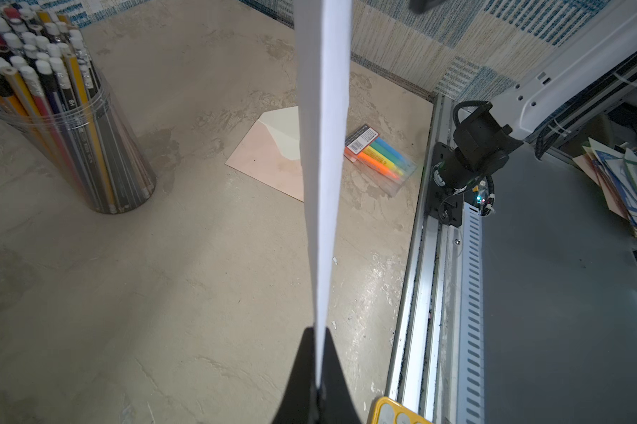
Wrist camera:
Q: How far should you strafe to line up with the envelope? Tell me briefly.
A: For the envelope: 8.4 cm left.
